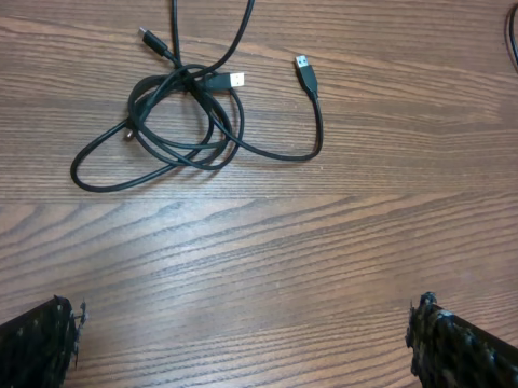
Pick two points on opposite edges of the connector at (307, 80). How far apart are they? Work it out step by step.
Real size ~ 4.6 cm
Edges: (298, 56), (314, 96)
Size in pixels = sqrt((314 - 298)**2 + (96 - 56)**2) = 43 px
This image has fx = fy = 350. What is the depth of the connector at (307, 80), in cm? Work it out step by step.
Depth = focal length * real size / size in pixels = 350 * 4.6 / 43 = 37.4 cm
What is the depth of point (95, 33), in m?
0.315
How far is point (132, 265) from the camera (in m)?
0.292
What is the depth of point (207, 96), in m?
0.326
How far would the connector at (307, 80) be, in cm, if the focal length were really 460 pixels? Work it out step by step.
Depth = focal length * real size / size in pixels = 460 * 4.6 / 43 = 49.2 cm
